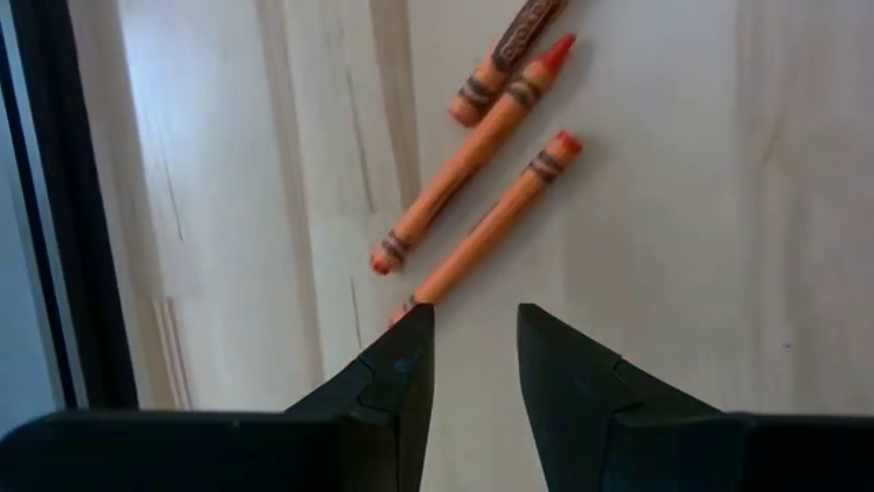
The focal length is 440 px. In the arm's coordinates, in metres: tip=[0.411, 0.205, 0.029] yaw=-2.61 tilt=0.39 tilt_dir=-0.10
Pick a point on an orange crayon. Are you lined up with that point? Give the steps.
Orange crayon: pixel (533, 84)
Where the gripper would land: (503, 299)
Gap right in the image ≈ 0.009 m
Gap up in the image ≈ 0.063 m
Image right, in the arm's axes = (cos(yaw), sin(yaw)) = (cos(-2.61), sin(-2.61)) = (-0.862, -0.507)
Image up, in the arm's axes = (-sin(yaw), cos(yaw)) = (0.507, -0.862)
Move = gap right × image right + gap up × image up = 0.009 × (-0.862, -0.507) + 0.063 × (0.507, -0.862) = (0.024, -0.059) m
Goal = tip + move = (0.411, 0.205) + (0.024, -0.059) = (0.435, 0.146) m
Length of the move = √(0.024² + (-0.059)²) = 0.064 m
Lined up (within 0.02 m)? 0.064 ≥ 0.02, so no
